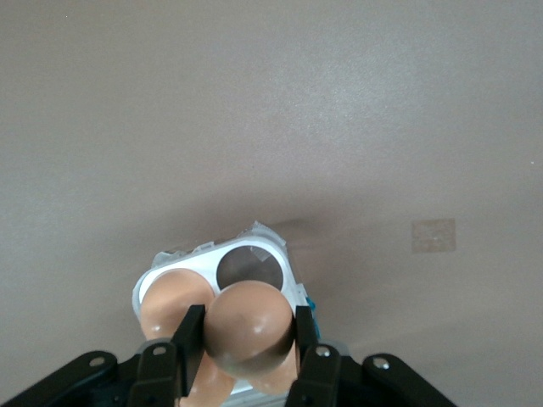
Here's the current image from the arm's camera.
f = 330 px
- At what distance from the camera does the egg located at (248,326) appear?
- ~0.131 metres
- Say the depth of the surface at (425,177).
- ~0.220 metres
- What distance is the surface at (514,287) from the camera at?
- ~0.226 metres
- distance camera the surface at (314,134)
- ~0.221 metres
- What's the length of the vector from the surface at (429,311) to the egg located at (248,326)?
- ~0.159 metres
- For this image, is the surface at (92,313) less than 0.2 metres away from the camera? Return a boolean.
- false
